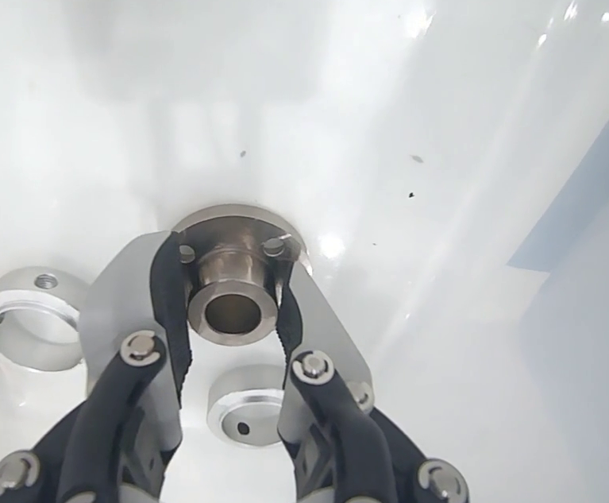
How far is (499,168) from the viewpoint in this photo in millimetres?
135

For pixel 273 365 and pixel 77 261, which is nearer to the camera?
pixel 77 261

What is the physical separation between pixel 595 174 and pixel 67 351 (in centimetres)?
20.8

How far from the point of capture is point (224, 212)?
124 mm

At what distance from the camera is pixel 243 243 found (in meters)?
0.127

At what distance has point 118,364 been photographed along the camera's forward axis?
0.080m

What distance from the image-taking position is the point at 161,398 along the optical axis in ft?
0.271

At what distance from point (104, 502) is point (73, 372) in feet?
0.428

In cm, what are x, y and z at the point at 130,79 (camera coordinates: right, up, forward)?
(-4.9, 5.0, 10.3)

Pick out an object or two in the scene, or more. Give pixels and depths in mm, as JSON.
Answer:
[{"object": "bushing", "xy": [231, 278], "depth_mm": 118}]

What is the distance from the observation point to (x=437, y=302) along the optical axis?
0.538 feet

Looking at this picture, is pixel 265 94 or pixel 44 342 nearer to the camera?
pixel 265 94

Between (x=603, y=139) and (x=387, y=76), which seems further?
(x=603, y=139)

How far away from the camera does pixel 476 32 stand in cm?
11.3

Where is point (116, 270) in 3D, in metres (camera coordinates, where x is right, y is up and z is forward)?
(-0.053, -0.005, 0.100)

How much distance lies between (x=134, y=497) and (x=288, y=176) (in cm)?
9.8

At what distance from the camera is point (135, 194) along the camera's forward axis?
0.121 meters
